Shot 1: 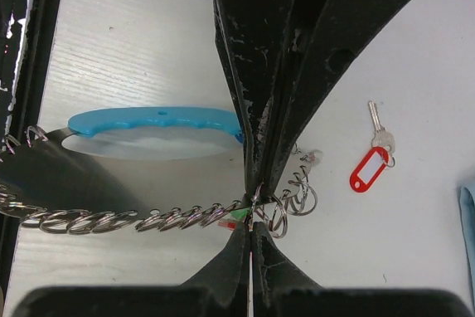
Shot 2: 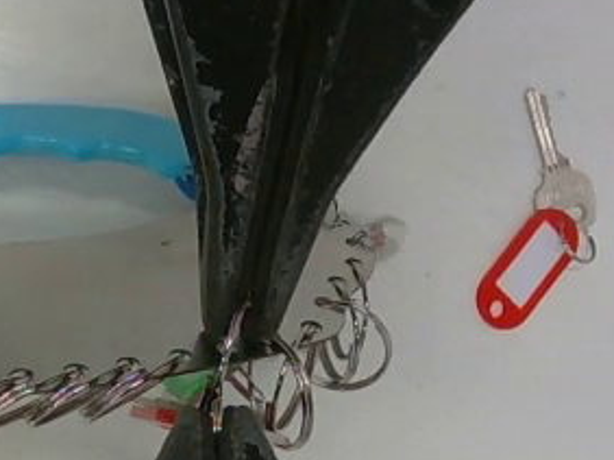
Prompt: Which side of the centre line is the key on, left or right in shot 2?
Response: Right

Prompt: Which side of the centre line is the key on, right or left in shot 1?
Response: Right

